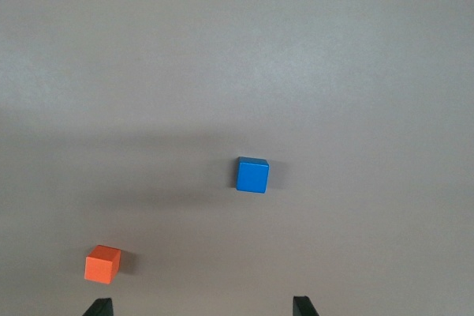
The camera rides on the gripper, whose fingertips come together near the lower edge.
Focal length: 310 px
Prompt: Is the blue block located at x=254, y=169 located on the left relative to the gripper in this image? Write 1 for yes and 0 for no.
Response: 0

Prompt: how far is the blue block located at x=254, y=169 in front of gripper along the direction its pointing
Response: Approximately 35.5 centimeters.

